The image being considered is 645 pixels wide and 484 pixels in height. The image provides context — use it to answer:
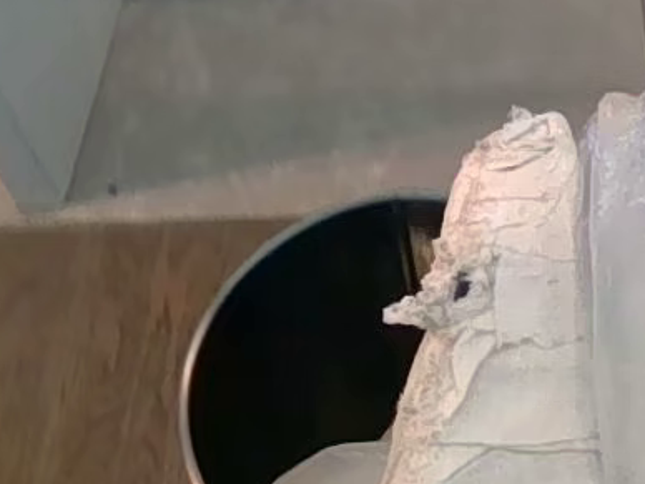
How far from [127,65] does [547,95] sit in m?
0.400

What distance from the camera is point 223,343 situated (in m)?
0.522

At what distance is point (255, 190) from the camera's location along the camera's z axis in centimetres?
94.3

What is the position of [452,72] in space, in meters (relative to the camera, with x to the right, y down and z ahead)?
(0.121, -0.157, 0.990)

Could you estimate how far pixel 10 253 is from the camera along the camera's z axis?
947 millimetres

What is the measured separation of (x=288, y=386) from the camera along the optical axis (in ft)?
1.847

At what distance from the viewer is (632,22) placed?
990 millimetres

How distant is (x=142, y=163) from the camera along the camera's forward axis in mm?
981

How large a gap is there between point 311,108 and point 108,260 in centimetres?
22.3

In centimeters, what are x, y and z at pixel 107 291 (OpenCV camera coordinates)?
(-17.1, 4.0, 90.8)

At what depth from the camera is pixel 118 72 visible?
1.053 metres

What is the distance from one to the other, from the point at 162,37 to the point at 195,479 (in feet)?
2.225

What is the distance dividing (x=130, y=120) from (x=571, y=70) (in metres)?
0.405

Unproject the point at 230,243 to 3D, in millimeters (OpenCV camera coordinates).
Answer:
(-74, 1, 915)

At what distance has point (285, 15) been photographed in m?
1.065

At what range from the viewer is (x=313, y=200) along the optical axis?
0.926 meters
